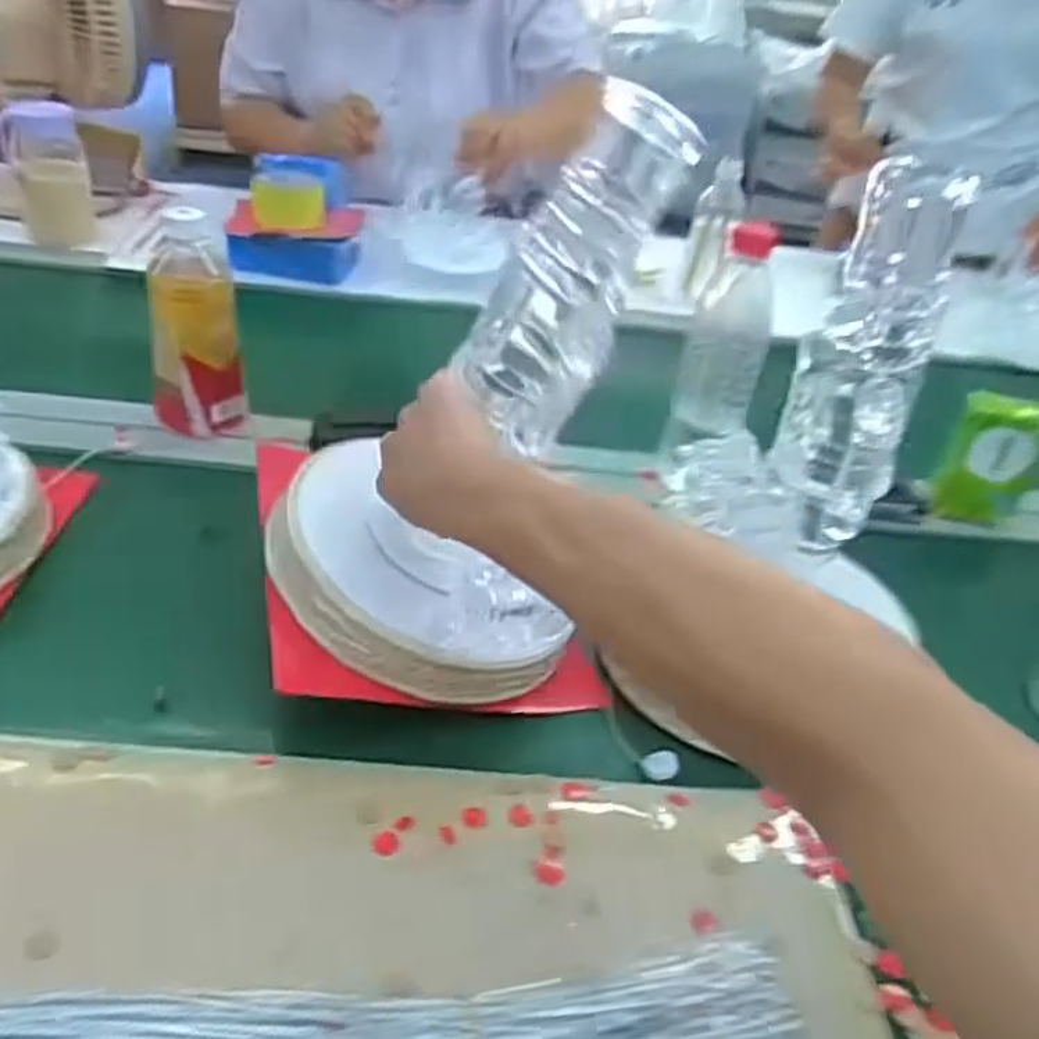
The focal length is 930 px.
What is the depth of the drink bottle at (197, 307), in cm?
76.7
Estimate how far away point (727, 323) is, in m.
0.74
